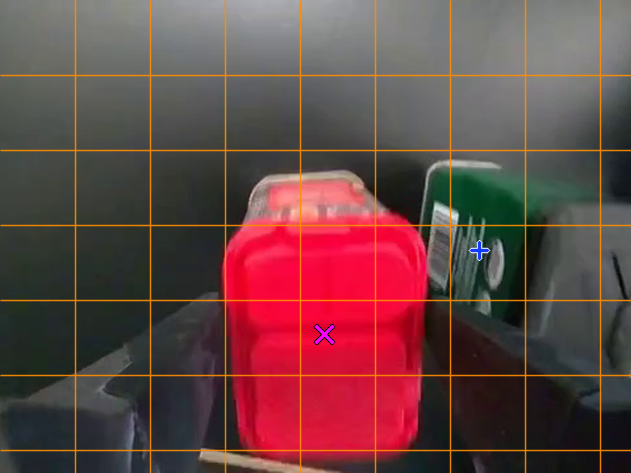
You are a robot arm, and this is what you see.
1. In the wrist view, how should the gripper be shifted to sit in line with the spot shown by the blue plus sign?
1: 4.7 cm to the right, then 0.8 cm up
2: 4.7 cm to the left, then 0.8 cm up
1
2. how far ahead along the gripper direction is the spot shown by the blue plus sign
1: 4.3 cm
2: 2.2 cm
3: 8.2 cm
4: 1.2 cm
2
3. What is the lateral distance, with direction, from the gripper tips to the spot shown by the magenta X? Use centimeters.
0.3 cm to the left
